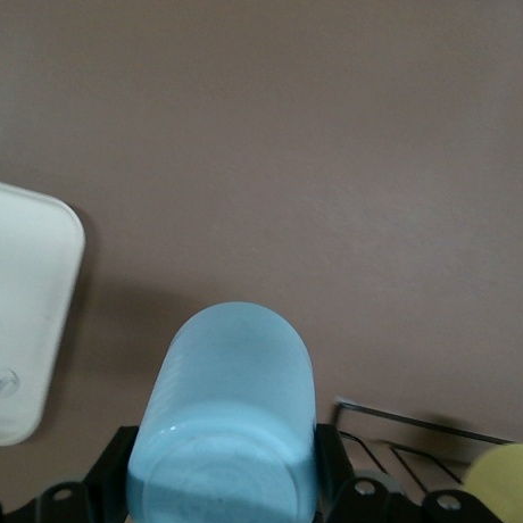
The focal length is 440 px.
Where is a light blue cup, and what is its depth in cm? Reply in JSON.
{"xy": [223, 461], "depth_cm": 12.4}
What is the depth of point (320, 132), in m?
0.387
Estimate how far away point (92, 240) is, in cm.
38.4
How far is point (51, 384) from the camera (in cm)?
39.1
